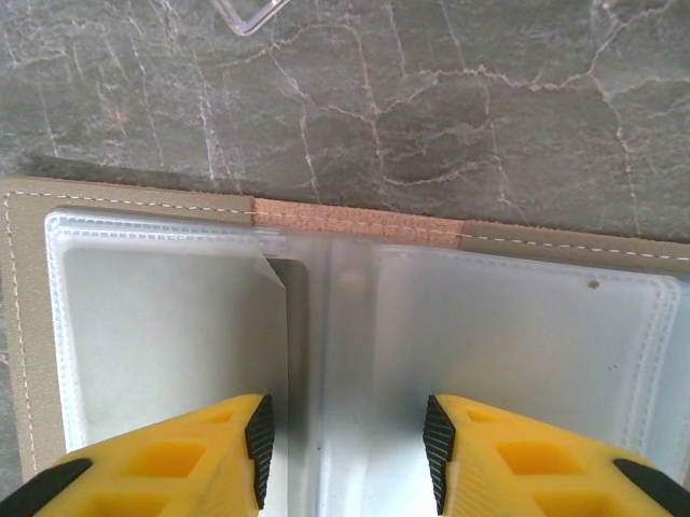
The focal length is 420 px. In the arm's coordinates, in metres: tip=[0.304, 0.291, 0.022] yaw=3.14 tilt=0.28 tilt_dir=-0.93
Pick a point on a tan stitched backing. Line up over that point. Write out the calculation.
Tan stitched backing: at (22, 323)
Spot straight below the gripper: (351, 413)
Gap right in the image ~ -0.078 m
Gap up in the image ~ 0.017 m
Image right, in the arm's axes = (cos(yaw), sin(yaw)) = (cos(3.14), sin(3.14)) = (-1.000, 0.002)
Image up, in the arm's axes = (-sin(yaw), cos(yaw)) = (-0.002, -1.000)
Move = gap right * image right + gap up * image up = -0.078 * (-1.000, 0.002) + 0.017 * (-0.002, -1.000) = (0.078, -0.017) m
New position = tip + move = (0.304, 0.291) + (0.078, -0.017) = (0.382, 0.274) m
Distance to move = sqrt(0.078**2 + (-0.017)**2) = 0.080 m
Lined up before the move (within 0.02 m)? 0.080 >= 0.02, so no
